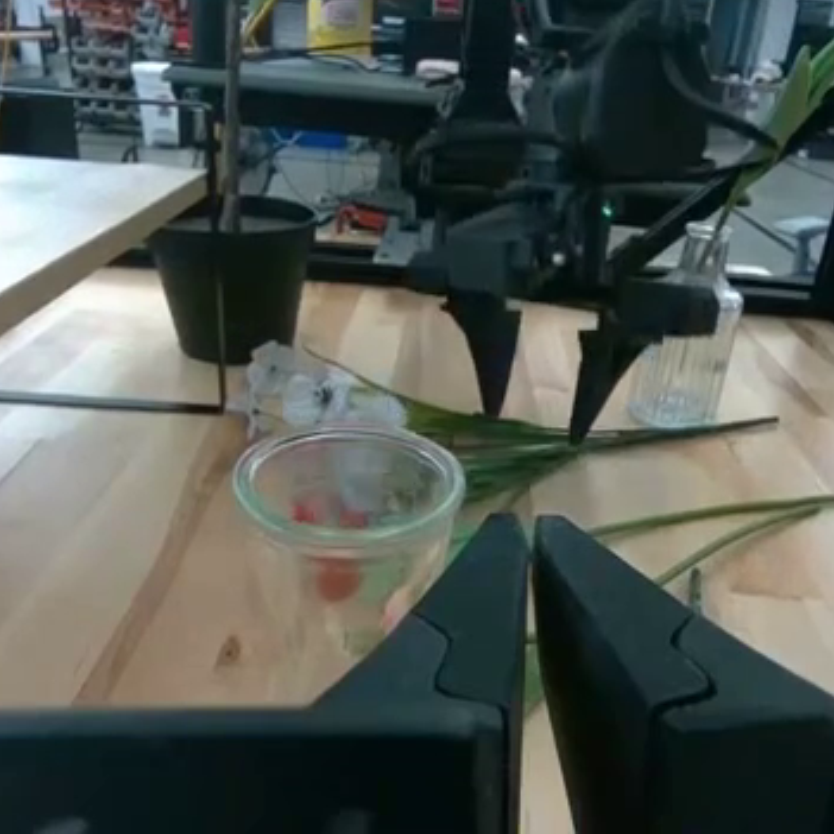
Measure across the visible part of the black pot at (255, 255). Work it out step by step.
Real size ≈ 9.2 cm
Opposite edges: (162, 280), (302, 280)
Apparent size = 302 − 162 = 140 px
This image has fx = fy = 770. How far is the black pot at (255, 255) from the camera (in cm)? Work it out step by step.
Depth = focal length × real size / apparent size = 770 × 9.2 / 140 = 50.6 cm
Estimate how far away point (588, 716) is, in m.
0.077
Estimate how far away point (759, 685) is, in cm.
6.1
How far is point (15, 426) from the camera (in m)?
0.433
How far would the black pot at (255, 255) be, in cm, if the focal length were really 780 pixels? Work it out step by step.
Depth = focal length × real size / apparent size = 780 × 9.2 / 140 = 51.3 cm
